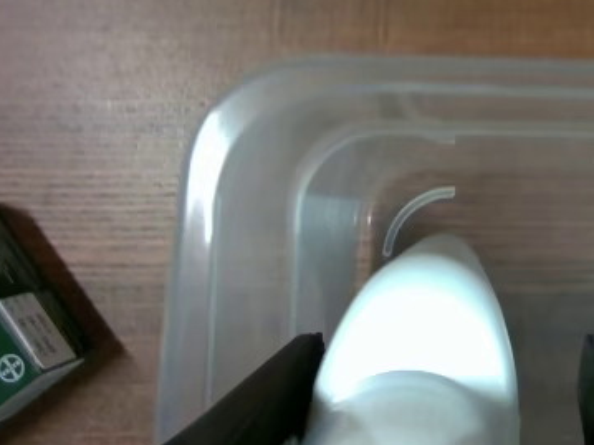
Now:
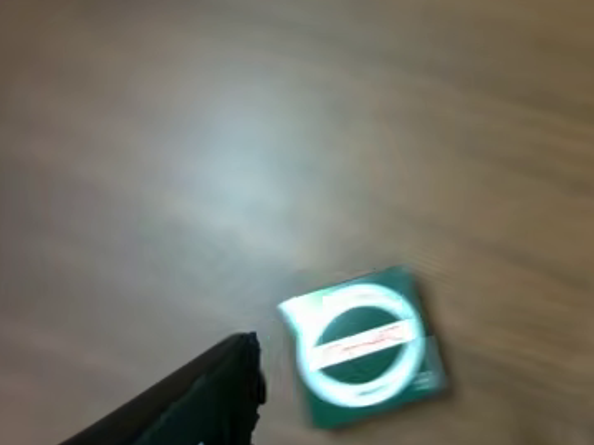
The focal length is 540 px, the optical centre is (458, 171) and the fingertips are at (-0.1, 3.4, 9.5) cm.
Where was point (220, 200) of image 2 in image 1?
out of view
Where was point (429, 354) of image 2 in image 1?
[4, 328]
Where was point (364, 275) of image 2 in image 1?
out of view
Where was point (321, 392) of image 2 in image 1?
out of view
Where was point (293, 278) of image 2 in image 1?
out of view
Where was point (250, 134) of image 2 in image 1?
out of view
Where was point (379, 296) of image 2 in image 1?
out of view
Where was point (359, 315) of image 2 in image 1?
out of view
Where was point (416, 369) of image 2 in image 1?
out of view
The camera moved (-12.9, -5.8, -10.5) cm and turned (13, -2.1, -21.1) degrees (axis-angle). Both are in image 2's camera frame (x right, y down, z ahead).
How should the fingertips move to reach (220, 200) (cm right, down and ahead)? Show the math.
Same point in image 1: out of view, so can't triangulate
Depth ~ 30.4 cm
Right of the camera = (x - centre x) * depth / focal length = (220 - 458) * 30.4 / 540 = -13.4 cm
Down from the camera = (y - centre y) * depth / focal length = (200 - 171) * 30.4 / 540 = 1.6 cm
From the fingertips = (right, down, depth) - fingertips = (-13.4, 1.6, 30.4) - (-0.1, 3.4, 9.5) = (-13.3, -1.8, 20.9) cm
Between the fingers? no
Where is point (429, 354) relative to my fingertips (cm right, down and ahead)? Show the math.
Same point in image 1: (4, 328)
Lens distortion: small
With the camera's turn undone = (4, 328) rotated by (-13, 2.1, 21.1) degrees = (-37, 278)
Parallax in x = -37 - 429 = -466 px
Pixels from centre = -37 - 458 = -495 px
Depth = (focal length * move right - pixels from centre * move ahead) / parallax = (540 * (-12.9) - (-495) * (-10.5)) / (-466) = (-6966 - 5197.5) / (-466) = -12163.5 / (-466) = 26.1 cm
Right of the camera = (x - centre x) * depth / focal length = (429 - 458) * 26.1 / 540 = -1.4 cm
Down from the camera = (y - centre y) * depth / focal length = (354 - 171) * 26.1 / 540 = 8.8 cm
From the fingertips = (right, down, depth) - fingertips = (-1.4, 8.8, 26.1) - (-0.1, 3.4, 9.5) = (-1.3, 5.4, 16.6) cm
Between the fingers? no
